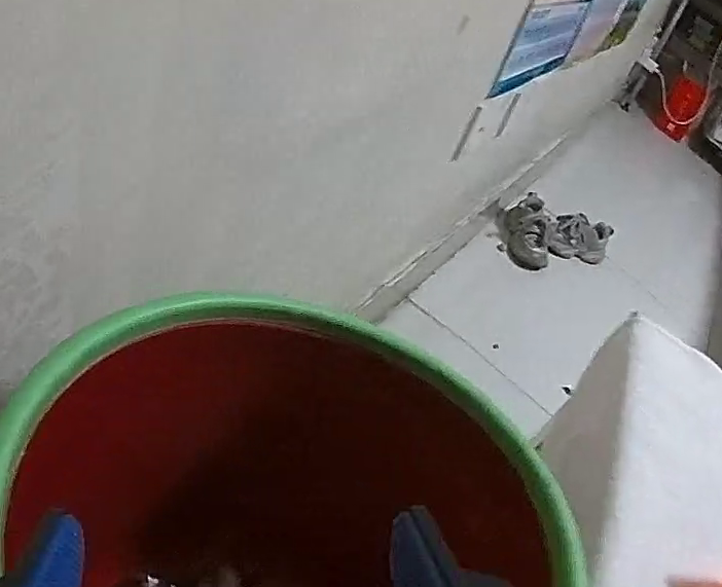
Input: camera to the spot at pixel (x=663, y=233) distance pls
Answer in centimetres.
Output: roughly 169.0 centimetres
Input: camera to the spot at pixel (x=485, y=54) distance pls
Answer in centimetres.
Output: roughly 68.3 centimetres
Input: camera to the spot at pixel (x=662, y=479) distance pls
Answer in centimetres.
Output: roughly 34.7 centimetres
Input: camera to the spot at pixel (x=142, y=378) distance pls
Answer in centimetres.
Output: roughly 27.7 centimetres
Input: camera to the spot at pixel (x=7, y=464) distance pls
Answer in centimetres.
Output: roughly 18.6 centimetres
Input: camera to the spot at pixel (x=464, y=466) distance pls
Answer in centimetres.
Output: roughly 29.8 centimetres
